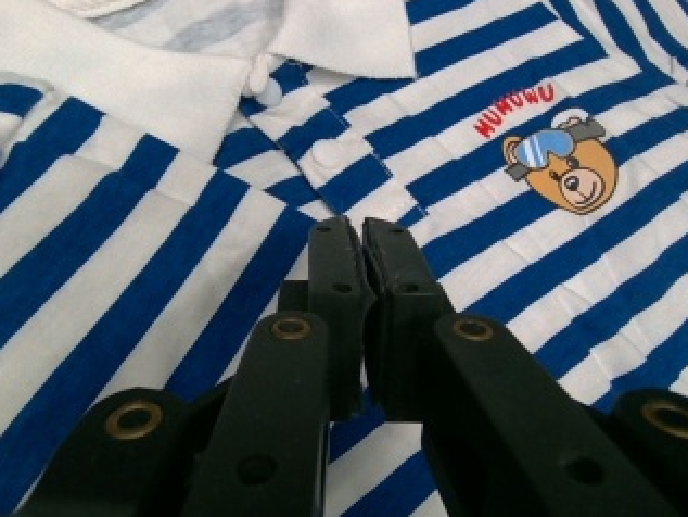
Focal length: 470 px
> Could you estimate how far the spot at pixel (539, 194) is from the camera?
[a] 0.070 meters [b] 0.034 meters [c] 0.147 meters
c
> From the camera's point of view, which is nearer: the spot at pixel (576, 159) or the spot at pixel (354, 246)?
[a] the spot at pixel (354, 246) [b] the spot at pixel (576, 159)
a
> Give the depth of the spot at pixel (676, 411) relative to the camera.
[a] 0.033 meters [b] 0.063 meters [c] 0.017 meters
b
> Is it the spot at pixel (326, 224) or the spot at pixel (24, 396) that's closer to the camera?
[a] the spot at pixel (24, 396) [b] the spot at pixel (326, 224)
a
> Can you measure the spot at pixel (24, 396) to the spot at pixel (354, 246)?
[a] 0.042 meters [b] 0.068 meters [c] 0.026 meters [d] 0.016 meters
b
